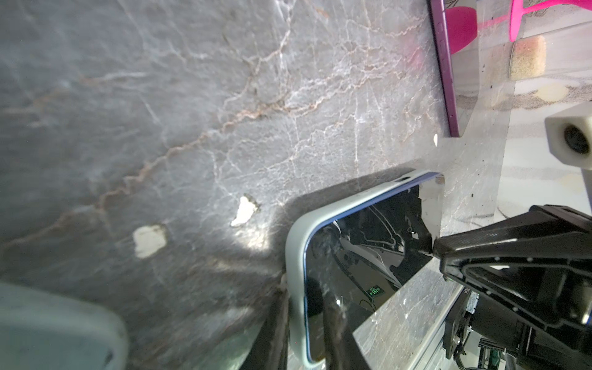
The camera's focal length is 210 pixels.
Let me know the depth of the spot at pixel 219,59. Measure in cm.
approximately 6.6 centimetres
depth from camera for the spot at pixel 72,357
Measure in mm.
approximately 53 millimetres
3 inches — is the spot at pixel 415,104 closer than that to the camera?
nope
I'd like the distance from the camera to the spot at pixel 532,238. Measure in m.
approximately 0.137 metres
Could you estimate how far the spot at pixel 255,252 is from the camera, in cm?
approximately 8.4 centimetres
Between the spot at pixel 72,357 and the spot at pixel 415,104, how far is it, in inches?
approximately 7.9 inches
